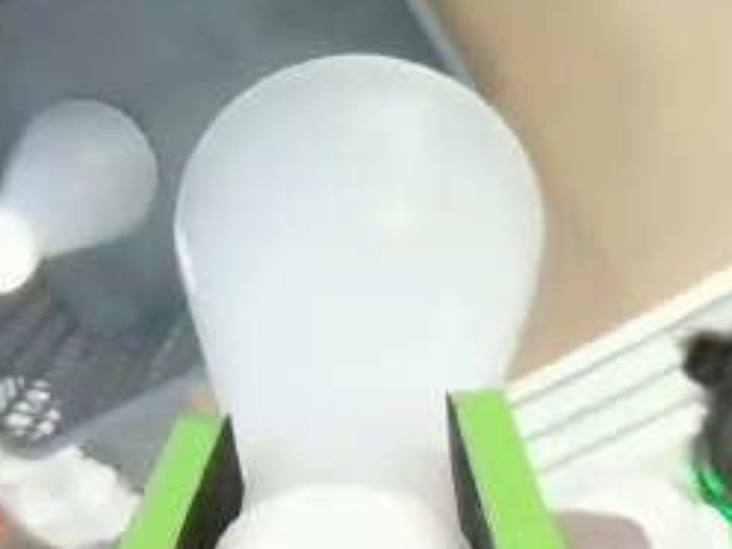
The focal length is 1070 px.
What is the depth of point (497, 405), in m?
0.136
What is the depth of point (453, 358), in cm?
16.2
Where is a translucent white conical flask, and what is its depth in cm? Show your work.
Position in the image: (78, 184)
Opposite edges: (7, 170), (106, 240)
Apparent size = sqrt((106 - 7)**2 + (240 - 170)**2) = 121 px
Real size ~ 6.5 cm
Distance = focal length * real size / apparent size = 1070 * 6.5 / 121 = 57.5 cm
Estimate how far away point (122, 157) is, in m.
0.578
